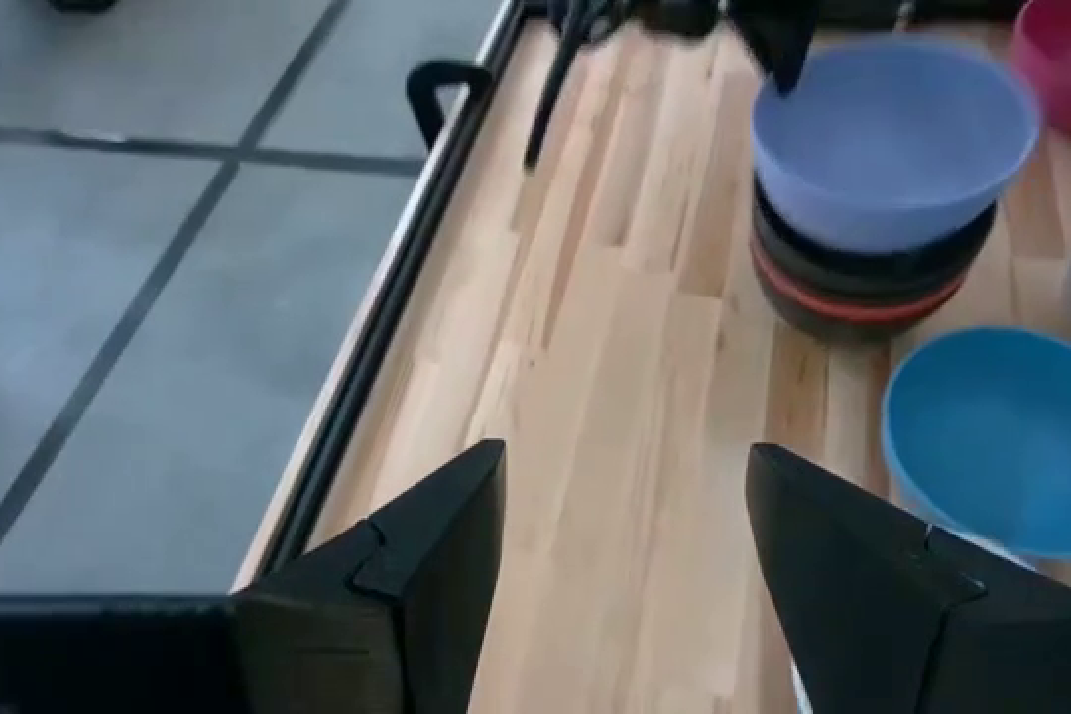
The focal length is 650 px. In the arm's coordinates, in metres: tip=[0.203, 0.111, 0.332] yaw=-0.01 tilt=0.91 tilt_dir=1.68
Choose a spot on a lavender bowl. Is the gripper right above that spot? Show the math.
Lavender bowl: at (893, 135)
Spot straight below the gripper: (683, 679)
Offset right in the picture ≈ 0.157 m
Offset up in the picture ≈ 0.288 m
Picture right, in the arm's axes = (cos(yaw), sin(yaw)) = (cos(-0.01), sin(-0.01)) = (1.000, -0.010)
Picture up, in the arm's axes = (-sin(yaw), cos(yaw)) = (0.010, 1.000)
Move = offset right · picture right + offset up · picture up = 0.157 · (1.000, -0.010) + 0.288 · (0.010, 1.000) = (0.160, 0.286) m
Goal = tip + move = (0.203, 0.111) + (0.160, 0.286) = (0.363, 0.397) m
Length of the move = √(0.160² + 0.286²) = 0.328 m
Lined up (within 0.02 m)? 0.328 ≥ 0.02, so no
